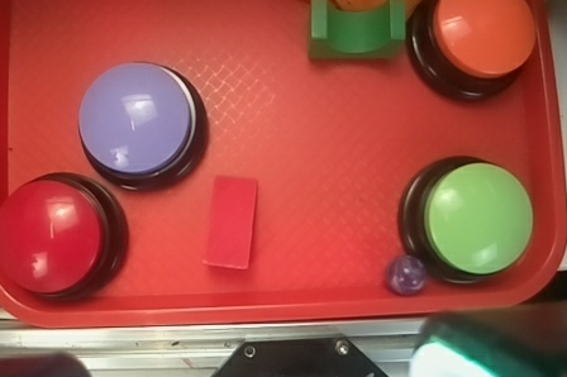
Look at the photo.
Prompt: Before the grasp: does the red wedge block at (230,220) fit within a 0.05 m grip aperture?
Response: yes

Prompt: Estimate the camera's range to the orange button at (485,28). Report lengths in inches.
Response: 10 in

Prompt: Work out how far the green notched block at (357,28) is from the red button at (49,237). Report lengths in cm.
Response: 24 cm

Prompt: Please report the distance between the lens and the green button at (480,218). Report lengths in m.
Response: 0.26 m

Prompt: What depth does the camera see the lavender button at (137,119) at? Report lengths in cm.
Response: 25 cm

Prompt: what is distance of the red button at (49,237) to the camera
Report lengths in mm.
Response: 250 mm

